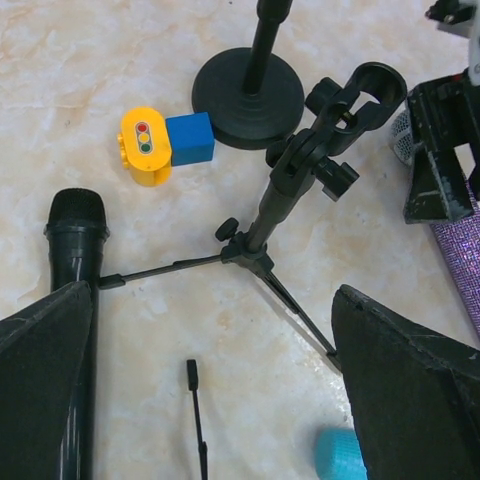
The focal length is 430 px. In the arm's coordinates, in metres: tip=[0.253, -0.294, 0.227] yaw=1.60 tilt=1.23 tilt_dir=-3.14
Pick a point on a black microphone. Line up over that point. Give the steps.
Black microphone: pixel (77, 241)
Where the gripper would land: (186, 357)
Offset right in the image ≈ -0.085 m
Offset up in the image ≈ 0.079 m
Image right, in the arm's axes = (cos(yaw), sin(yaw)) = (cos(1.60), sin(1.60)) = (-0.029, 1.000)
Image up, in the arm's axes = (-sin(yaw), cos(yaw)) = (-1.000, -0.029)
Move = offset right × image right + offset up × image up = -0.085 × (-0.029, 1.000) + 0.079 × (-1.000, -0.029) = (-0.077, -0.087) m
Goal = tip + move = (0.253, -0.294) + (-0.077, -0.087) = (0.176, -0.381) m
Length of the move = √((-0.077)² + (-0.087)²) = 0.116 m
Lined up before moving (within 0.02 m)? 0.116 ≥ 0.02, so no
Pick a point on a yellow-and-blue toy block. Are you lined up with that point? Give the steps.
Yellow-and-blue toy block: pixel (161, 145)
Where the gripper would land: (186, 357)
Offset right in the image ≈ -0.026 m
Offset up in the image ≈ 0.171 m
Image right, in the arm's axes = (cos(yaw), sin(yaw)) = (cos(1.60), sin(1.60)) = (-0.029, 1.000)
Image up, in the arm's axes = (-sin(yaw), cos(yaw)) = (-1.000, -0.029)
Move = offset right × image right + offset up × image up = -0.026 × (-0.029, 1.000) + 0.171 × (-1.000, -0.029) = (-0.170, -0.031) m
Goal = tip + move = (0.253, -0.294) + (-0.170, -0.031) = (0.083, -0.325) m
Length of the move = √((-0.170)² + (-0.031)²) = 0.173 m
Lined up (within 0.02 m)? 0.173 ≥ 0.02, so no
